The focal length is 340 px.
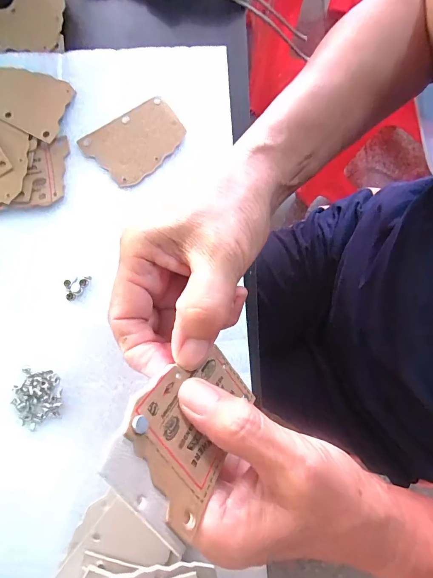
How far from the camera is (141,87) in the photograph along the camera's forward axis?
0.922 ft

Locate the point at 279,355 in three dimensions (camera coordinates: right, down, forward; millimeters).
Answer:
(75, 78, 400)

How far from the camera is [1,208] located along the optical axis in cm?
26.0

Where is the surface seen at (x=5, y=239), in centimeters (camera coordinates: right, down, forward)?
(-16.2, -3.8, 25.9)

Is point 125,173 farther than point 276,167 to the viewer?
Yes

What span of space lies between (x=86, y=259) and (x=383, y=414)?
0.313m

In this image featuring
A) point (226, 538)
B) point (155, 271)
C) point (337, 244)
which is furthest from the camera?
point (337, 244)

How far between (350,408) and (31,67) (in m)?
0.448

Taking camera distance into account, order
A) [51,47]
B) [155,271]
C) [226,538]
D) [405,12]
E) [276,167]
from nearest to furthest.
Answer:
[226,538] → [155,271] → [276,167] → [405,12] → [51,47]

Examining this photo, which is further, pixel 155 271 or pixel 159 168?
pixel 159 168

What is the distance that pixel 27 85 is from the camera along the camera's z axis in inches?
11.07

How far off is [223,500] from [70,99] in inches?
12.13

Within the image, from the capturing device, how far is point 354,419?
14.37 inches

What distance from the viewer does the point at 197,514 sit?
14.1 centimetres

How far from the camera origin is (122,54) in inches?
11.36

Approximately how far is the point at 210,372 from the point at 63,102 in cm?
25.3

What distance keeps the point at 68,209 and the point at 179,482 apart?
0.694ft

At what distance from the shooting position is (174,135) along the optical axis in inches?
10.68

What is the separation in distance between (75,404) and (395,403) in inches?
10.83

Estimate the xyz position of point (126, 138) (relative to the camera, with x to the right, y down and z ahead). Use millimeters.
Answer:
(-73, -121, 272)

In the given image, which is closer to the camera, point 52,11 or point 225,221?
point 225,221

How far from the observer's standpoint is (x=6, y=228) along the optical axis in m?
0.260

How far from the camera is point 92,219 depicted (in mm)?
261
